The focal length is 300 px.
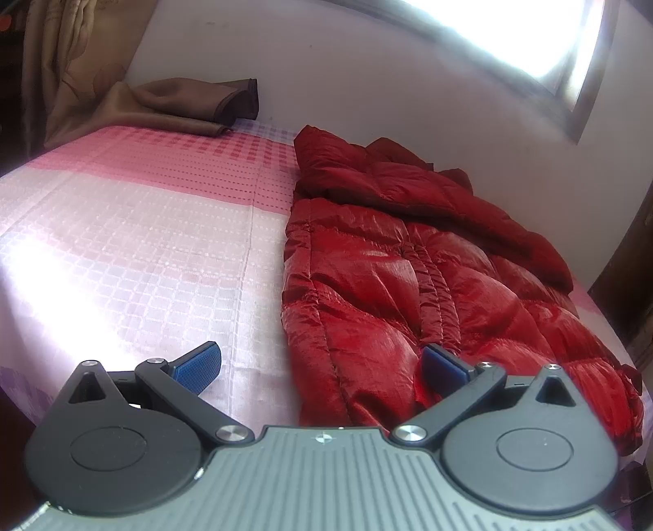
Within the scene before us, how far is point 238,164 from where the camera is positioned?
1.302 feet

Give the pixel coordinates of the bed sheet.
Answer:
[135,244]

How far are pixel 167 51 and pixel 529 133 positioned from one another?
93.7cm

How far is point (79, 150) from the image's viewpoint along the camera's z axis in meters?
0.289

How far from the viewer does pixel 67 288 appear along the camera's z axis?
152mm

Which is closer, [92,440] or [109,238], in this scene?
[92,440]

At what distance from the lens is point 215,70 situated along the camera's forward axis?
56.1 cm

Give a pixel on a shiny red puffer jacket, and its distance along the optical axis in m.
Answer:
[391,278], 0.215 m

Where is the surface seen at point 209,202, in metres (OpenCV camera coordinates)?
(-0.120, -0.067, 0.296)

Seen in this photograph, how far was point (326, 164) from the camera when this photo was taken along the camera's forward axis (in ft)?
1.134

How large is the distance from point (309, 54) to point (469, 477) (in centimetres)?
72.1

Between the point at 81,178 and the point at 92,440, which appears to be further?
the point at 81,178

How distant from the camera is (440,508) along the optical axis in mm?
36

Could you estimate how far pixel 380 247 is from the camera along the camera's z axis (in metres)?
0.270

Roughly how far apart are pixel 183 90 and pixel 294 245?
47.2cm

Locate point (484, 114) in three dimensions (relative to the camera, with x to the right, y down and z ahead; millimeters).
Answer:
(391, -376, 611)

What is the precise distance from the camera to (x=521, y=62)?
1.800 feet

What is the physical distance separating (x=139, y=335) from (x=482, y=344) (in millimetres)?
237

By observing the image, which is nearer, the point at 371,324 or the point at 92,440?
the point at 92,440
